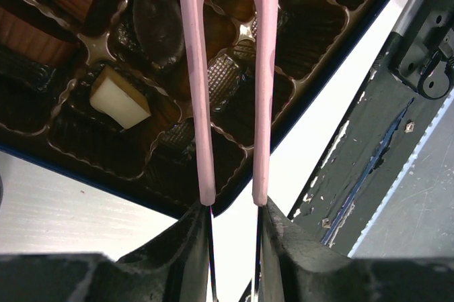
Suppose the chocolate near x=13, y=21 gets bumped leftward in the photo. Does that move it toward the centre?

No

If the wrist camera were remounted upside down, on which side of the chocolate near x=13, y=21 would the gripper show up in its photos, left or right?

Left

